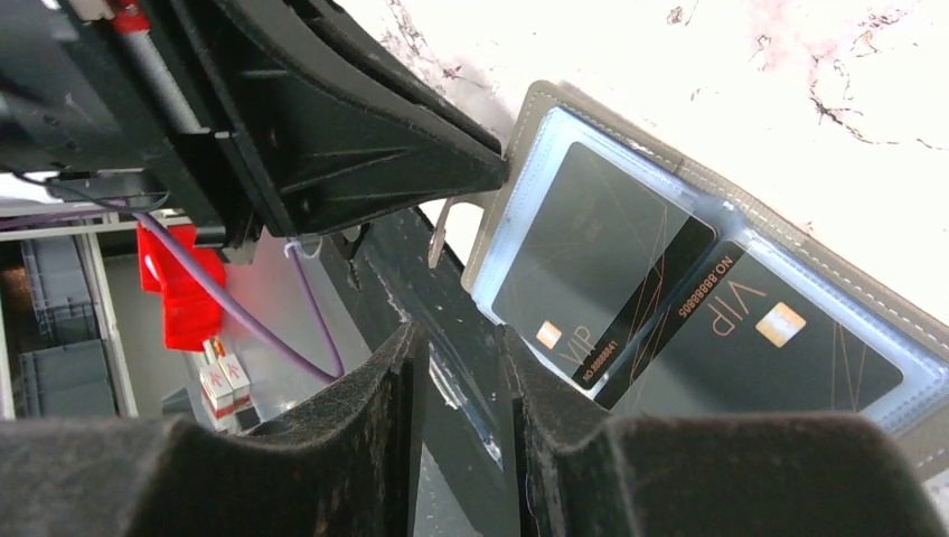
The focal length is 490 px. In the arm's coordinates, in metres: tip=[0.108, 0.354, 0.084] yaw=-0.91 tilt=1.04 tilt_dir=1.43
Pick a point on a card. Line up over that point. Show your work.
Card: at (593, 251)
Going straight down, the gripper lands at: (572, 302)
Gap right in the image ≈ 0.010 m
Gap up in the image ≈ 0.020 m
Image right, in the arm's axes = (cos(yaw), sin(yaw)) = (cos(-0.91), sin(-0.91)) = (0.614, -0.790)
Image up, in the arm's axes = (-sin(yaw), cos(yaw)) = (0.790, 0.614)
Move = gap right × image right + gap up × image up = 0.010 × (0.614, -0.790) + 0.020 × (0.790, 0.614) = (0.022, 0.004) m
Target = tip + move = (0.108, 0.354) + (0.022, 0.004) = (0.130, 0.358) m
Distance to move = √(0.022² + 0.004²) = 0.022 m
Lined up already (within 0.02 m)? 0.022 ≥ 0.02, so no
